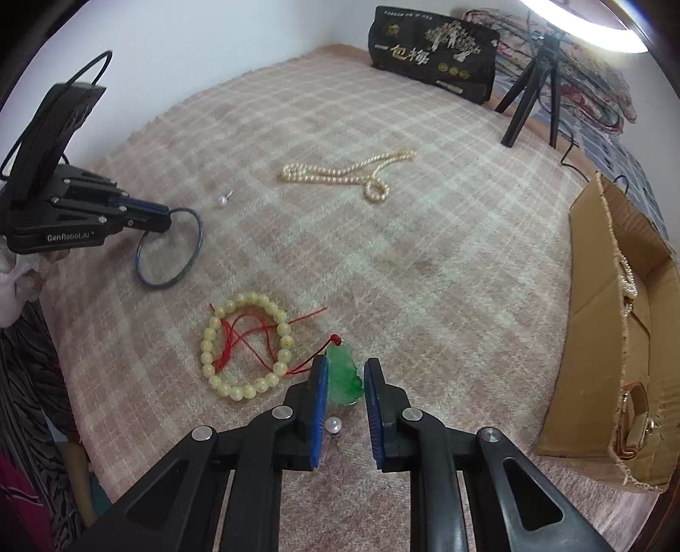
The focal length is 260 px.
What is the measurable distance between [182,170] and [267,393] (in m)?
0.244

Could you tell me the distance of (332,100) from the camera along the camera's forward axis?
27.1cm

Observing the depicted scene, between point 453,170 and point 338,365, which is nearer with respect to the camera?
point 338,365

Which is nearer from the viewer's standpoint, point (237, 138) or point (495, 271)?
point (495, 271)

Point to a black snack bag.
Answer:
(429, 55)

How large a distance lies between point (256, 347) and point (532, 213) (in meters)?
0.253

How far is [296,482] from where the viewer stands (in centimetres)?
10.8

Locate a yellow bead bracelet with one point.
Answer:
[212, 340]

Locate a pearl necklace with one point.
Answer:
(340, 172)

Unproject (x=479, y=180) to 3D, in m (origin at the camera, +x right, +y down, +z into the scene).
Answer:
(0.127, -0.106, 0.202)

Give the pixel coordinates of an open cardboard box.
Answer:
(595, 331)

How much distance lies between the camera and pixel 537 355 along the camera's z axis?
0.433ft

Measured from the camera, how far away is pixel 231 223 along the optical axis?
0.594 ft

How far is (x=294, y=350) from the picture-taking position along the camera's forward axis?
0.139 m

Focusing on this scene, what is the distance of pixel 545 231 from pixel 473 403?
6.64 inches

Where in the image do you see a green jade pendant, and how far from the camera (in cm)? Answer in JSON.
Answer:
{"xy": [346, 374], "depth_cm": 12.4}

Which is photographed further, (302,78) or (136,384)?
(302,78)

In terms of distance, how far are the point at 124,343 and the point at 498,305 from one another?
0.263 meters

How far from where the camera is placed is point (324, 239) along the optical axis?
0.170m

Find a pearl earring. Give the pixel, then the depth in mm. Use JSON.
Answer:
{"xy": [223, 201], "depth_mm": 189}

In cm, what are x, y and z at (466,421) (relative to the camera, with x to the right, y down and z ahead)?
(6.8, 6.9, 12.0)

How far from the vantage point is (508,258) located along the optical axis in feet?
0.536

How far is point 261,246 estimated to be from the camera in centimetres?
17.0
